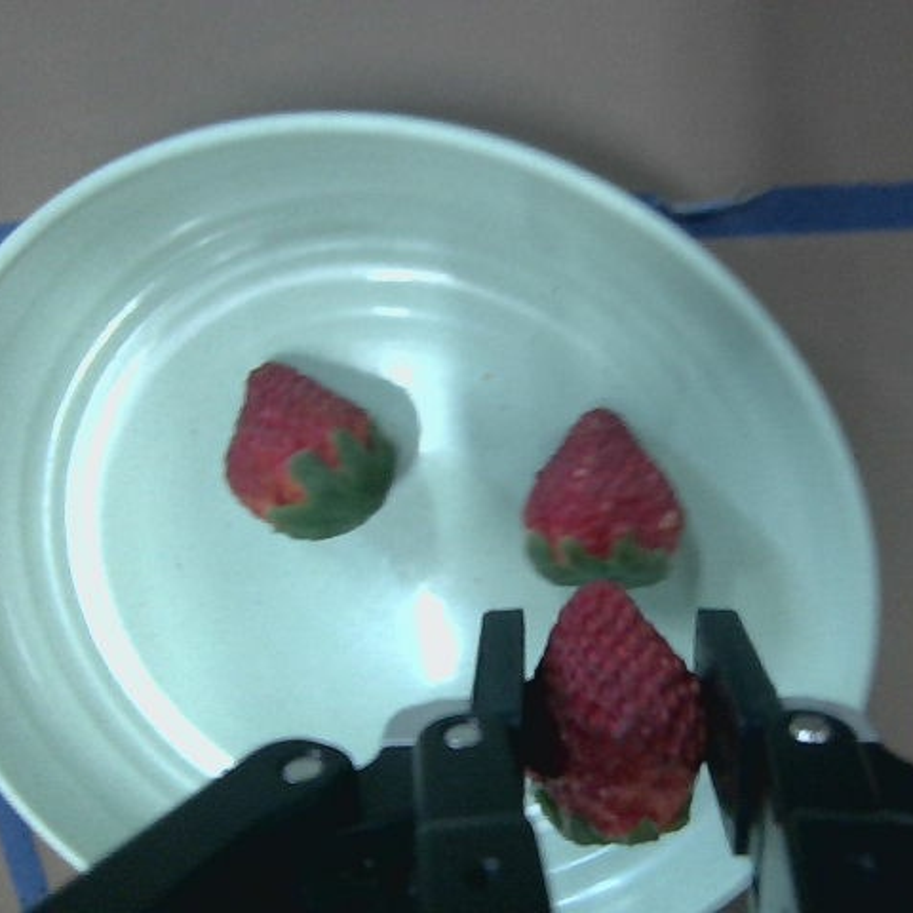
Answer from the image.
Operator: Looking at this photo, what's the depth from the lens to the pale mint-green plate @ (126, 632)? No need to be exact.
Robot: 21 centimetres
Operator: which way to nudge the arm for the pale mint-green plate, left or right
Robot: Left
